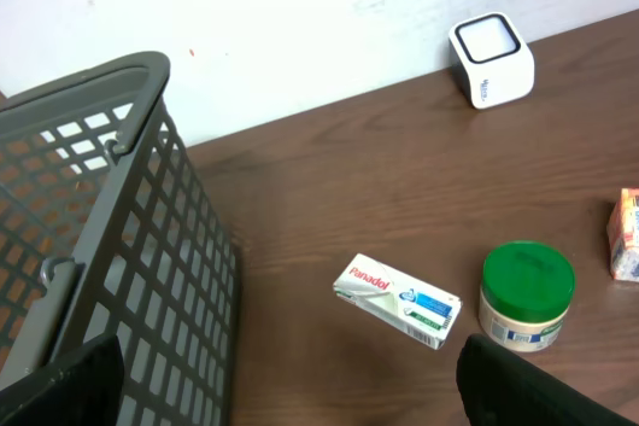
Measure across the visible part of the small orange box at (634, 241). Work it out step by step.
True span ≈ 8.7 cm
Edge pixels: (632, 188), (637, 282)
Span in the image = √((637 − 632)² + (282 − 188)²) = 94 px
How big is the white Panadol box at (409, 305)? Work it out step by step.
True span ≈ 12.1 cm
Edge pixels: (344, 272), (451, 326)
Span in the image = √((451 − 344)² + (326 − 272)²) = 120 px
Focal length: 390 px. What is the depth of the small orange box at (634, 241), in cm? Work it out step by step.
Distance from the camera = focal length × true span / span in the image = 390 × 8.7 / 94 = 36.1 cm
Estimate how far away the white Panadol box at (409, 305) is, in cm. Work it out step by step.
Distance from the camera = focal length × true span / span in the image = 390 × 12.1 / 120 = 39.3 cm
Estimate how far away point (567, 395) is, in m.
0.064
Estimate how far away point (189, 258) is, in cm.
34.1
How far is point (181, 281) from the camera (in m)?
0.321
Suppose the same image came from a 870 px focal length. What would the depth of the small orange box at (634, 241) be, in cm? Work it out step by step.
Distance from the camera = focal length × true span / span in the image = 870 × 8.7 / 94 = 80.5 cm
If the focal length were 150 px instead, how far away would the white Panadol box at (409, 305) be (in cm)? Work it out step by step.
Distance from the camera = focal length × true span / span in the image = 150 × 12.1 / 120 = 15.1 cm
